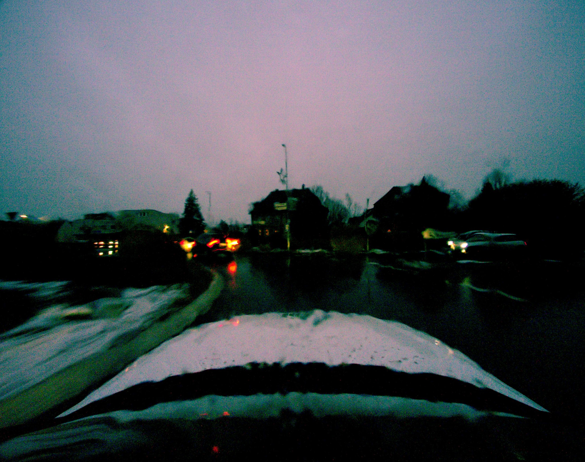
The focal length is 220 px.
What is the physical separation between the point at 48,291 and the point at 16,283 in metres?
1.35

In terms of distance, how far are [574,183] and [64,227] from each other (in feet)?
418

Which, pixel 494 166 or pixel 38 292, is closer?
pixel 38 292

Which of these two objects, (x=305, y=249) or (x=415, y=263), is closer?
(x=415, y=263)

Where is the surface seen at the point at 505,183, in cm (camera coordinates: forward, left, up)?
(1701, -1620, 357)

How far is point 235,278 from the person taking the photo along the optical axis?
23.9 feet

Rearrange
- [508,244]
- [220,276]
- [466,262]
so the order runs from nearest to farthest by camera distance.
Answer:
[220,276] → [466,262] → [508,244]

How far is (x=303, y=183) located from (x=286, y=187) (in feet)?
4.65

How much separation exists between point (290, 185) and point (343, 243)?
6.14 meters

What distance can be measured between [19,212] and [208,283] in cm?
2313

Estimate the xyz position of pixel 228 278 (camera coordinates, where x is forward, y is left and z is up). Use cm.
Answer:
(713, 221, -157)

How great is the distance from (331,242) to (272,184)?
256 inches

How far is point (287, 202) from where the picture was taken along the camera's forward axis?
58.5ft

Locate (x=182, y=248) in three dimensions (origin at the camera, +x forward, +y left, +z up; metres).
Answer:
(6.44, 3.35, -0.55)

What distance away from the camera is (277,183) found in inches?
699

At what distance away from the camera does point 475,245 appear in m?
12.4

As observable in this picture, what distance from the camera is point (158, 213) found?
75.3m

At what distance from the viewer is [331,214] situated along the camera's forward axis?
83.8 ft

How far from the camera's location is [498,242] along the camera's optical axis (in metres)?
12.3

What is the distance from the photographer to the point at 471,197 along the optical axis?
61.0ft

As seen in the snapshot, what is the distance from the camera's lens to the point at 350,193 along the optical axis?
26045mm

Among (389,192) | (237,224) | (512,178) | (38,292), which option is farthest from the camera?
(389,192)

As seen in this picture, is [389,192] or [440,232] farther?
[389,192]
